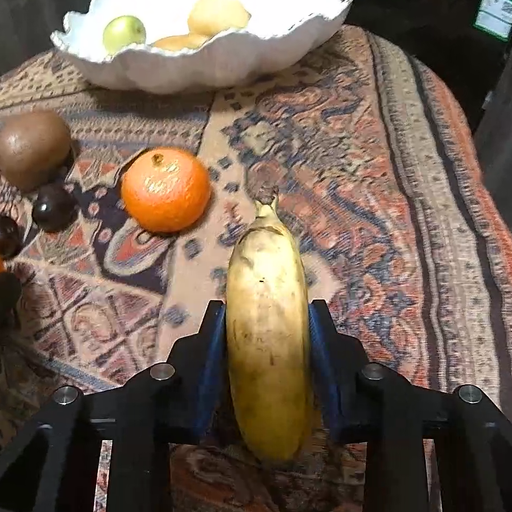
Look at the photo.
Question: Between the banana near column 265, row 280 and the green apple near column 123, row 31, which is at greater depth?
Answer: the green apple

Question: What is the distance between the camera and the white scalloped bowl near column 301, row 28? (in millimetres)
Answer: roughly 195 millimetres

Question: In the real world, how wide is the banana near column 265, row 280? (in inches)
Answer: roughly 1.1 inches

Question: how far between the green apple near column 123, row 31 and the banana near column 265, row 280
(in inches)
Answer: roughly 11.6 inches

